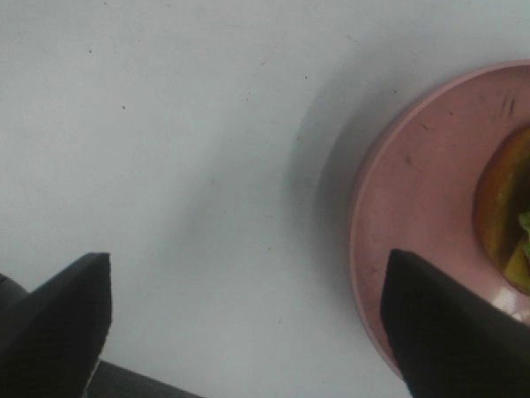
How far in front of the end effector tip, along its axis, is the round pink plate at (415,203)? 14.0 centimeters along the approach axis.
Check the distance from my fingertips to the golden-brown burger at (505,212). That's about 18.2 centimeters.
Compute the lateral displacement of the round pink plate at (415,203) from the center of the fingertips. Estimate: 10.5 centimeters right.
